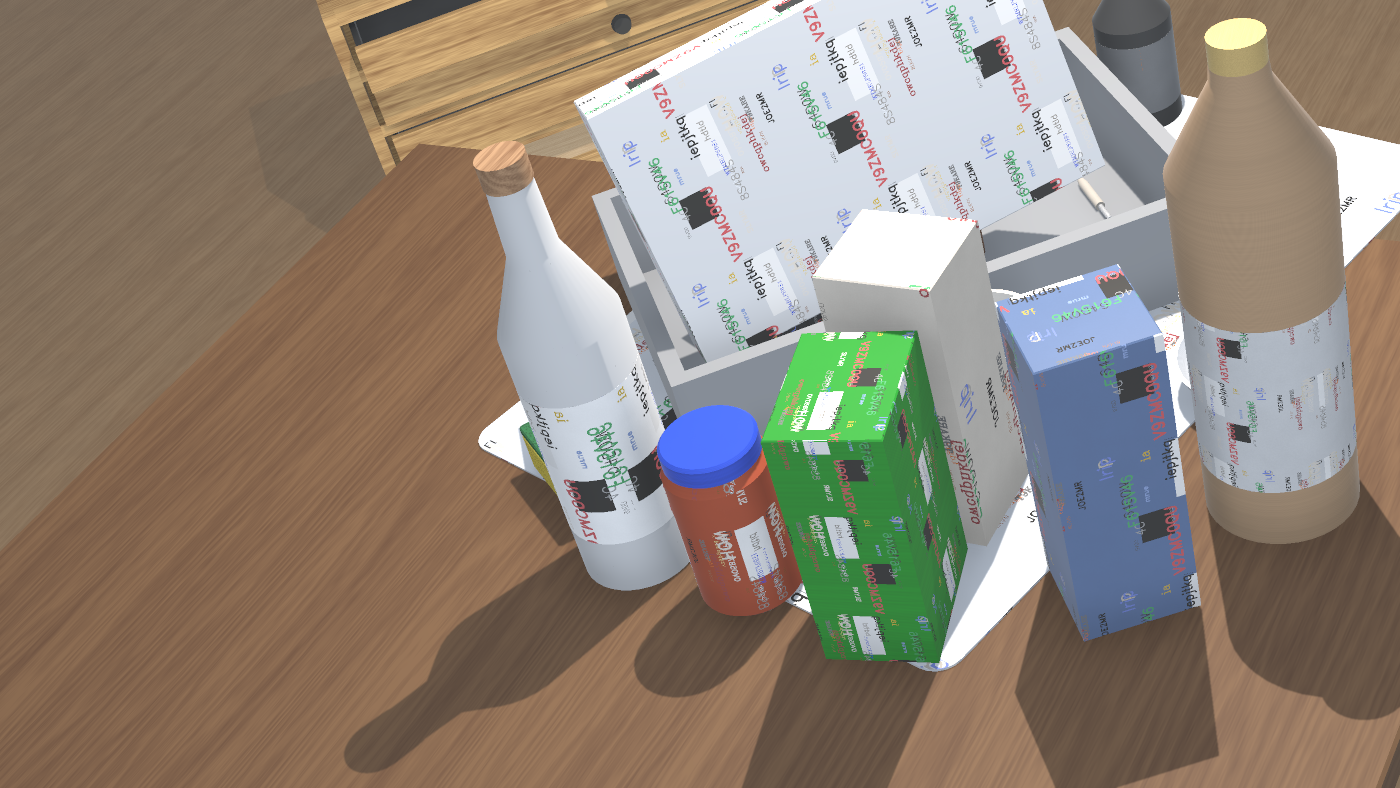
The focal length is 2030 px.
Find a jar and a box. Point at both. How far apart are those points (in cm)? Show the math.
Jar: at (728, 510), depth ≈ 116.8 cm
Box: at (1101, 449), depth ≈ 106.3 cm
Difference in the image plane ≈ 19.7 cm
Depth difference = 116.8 − 106.3 = 10.5 cm
Total distance = √(difference in the image plane² + depth difference²) = √(19.7² + 10.5²) = 22.3 cm
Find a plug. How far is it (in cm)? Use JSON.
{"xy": [1093, 197], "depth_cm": 146.0}
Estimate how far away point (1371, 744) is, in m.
1.042
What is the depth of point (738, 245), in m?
1.312
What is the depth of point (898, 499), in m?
1.084
